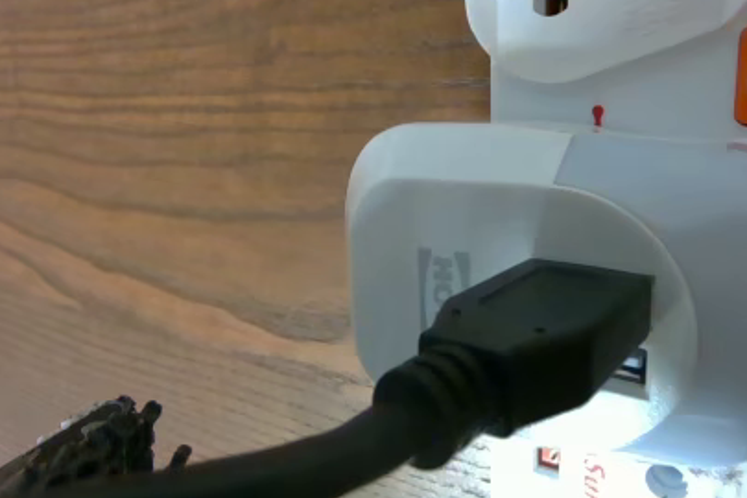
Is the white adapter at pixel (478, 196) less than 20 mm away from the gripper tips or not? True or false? false
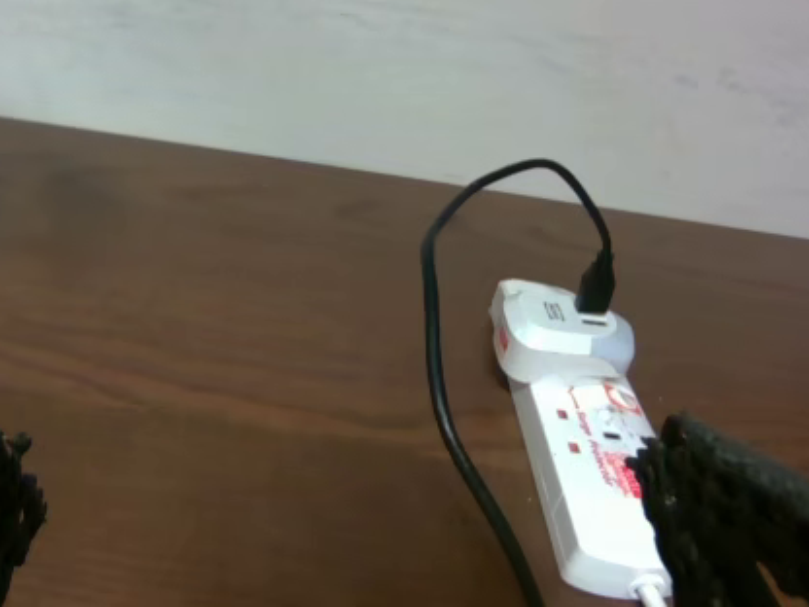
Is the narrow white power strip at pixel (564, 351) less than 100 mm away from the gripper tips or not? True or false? false
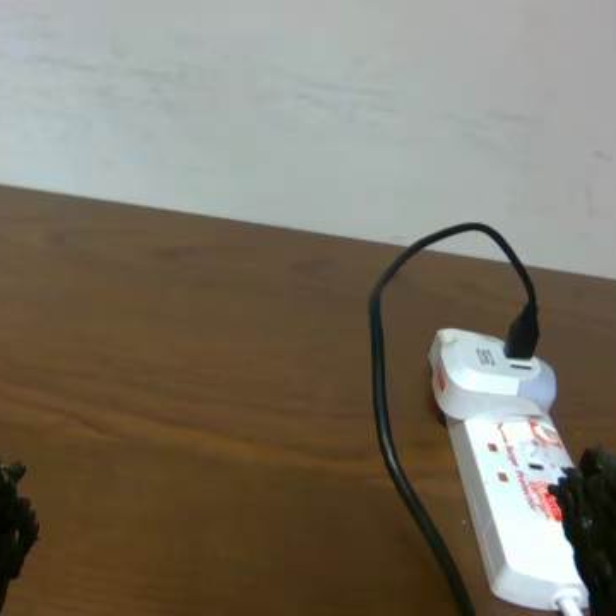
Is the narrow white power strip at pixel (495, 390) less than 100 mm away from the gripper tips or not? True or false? false
